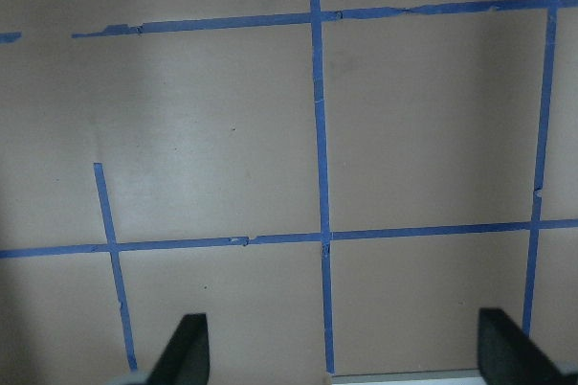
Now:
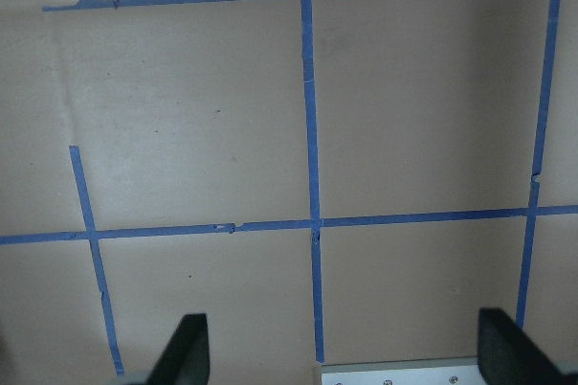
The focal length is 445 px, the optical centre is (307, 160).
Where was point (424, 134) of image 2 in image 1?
[429, 151]
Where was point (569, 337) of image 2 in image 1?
[575, 350]
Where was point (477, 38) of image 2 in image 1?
[479, 60]
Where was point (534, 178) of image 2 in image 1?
[536, 193]
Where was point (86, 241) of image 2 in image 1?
[107, 254]
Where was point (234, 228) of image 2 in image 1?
[248, 241]
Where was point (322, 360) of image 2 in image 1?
[331, 371]
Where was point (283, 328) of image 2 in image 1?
[294, 339]
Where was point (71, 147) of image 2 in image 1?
[95, 164]
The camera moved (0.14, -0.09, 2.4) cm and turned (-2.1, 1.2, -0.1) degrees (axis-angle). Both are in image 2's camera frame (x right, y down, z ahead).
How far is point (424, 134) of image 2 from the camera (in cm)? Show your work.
Match in image 1: (429, 151)
Lens distortion: small
With the camera's turn undone = (429, 151) rotated by (2.1, -1.2, 0.1) degrees = (419, 135)
Shift in x = 419 - 424 = -5 px, too small to triangulate
Depth by eye ~ 46.5 cm
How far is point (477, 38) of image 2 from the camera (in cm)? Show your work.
Match in image 1: (479, 60)
Lens distortion: small
With the camera's turn undone = (479, 60) rotated by (2.1, -1.2, 0.1) degrees = (470, 44)
Shift in x = 470 - 477 = -7 px, too small to triangulate
Depth by eye ~ 43.6 cm
